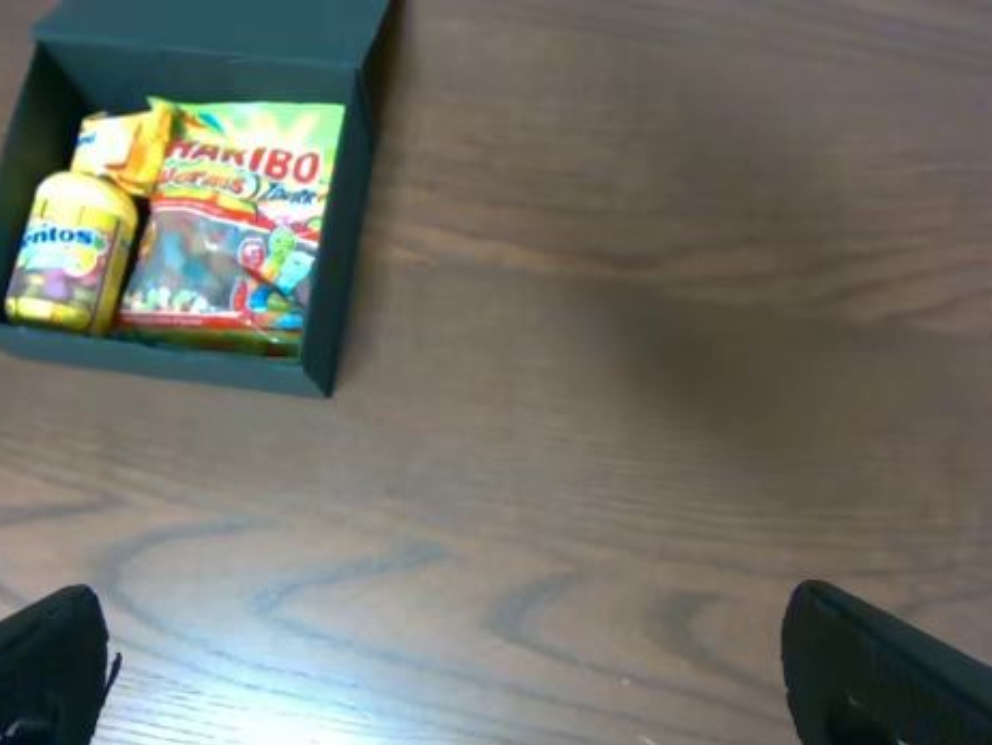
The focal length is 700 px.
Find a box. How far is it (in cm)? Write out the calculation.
Pixel: (179, 50)
Edges: (2, 149), (364, 202)
Size in pixels = √((364 - 2)² + (202 - 149)²) = 366 px
Actual size ≈ 21.1 cm
Distance from the camera = focal length × actual size / size in pixels = 700 × 21.1 / 366 = 40.4 cm
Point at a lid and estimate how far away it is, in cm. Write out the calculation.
Pixel: (323, 39)
Edges: (35, 34), (374, 34)
Size in pixels = 374 - 35 = 339 px
Actual size ≈ 20.0 cm
Distance from the camera = focal length × actual size / size in pixels = 700 × 20.0 / 339 = 41.3 cm
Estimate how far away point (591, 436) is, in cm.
42.5
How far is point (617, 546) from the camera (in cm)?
40.9
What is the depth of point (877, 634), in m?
0.075
